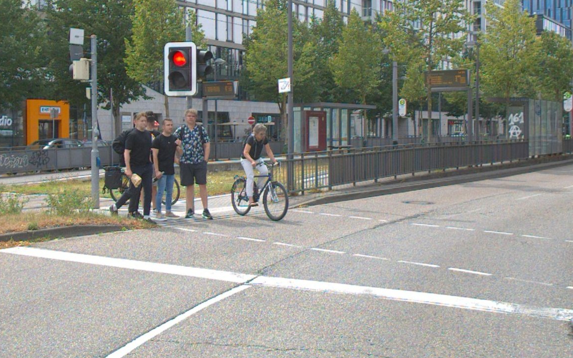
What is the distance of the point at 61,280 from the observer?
25.9ft

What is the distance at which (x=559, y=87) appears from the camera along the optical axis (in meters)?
44.0

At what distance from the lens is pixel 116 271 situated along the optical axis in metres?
8.58

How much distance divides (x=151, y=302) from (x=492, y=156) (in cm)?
2800

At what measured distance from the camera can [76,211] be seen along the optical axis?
12433 mm

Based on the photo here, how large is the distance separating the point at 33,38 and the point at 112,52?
6377 millimetres

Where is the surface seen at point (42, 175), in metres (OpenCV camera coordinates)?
(-8.38, -0.10, 26.93)

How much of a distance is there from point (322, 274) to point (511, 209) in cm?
954

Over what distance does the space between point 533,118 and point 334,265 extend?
3117 centimetres

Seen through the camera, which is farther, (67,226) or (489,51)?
(489,51)

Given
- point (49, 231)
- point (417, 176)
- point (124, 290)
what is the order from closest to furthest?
point (124, 290)
point (49, 231)
point (417, 176)

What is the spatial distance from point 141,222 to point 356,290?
567 centimetres

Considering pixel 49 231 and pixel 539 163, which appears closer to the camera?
pixel 49 231

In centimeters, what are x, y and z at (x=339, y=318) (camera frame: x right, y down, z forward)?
(44, 112, 685)

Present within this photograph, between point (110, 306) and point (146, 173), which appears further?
point (146, 173)

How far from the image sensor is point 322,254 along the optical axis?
414 inches

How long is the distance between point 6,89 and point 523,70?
25.2m

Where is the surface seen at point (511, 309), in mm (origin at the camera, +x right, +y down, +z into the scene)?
(2022, 1121, 7457)

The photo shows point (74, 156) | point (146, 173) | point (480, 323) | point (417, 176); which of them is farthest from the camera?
point (74, 156)

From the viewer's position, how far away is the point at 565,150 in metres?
44.4

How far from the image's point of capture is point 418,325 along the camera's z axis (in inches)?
272

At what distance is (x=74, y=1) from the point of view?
44298 millimetres

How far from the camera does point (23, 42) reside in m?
37.2
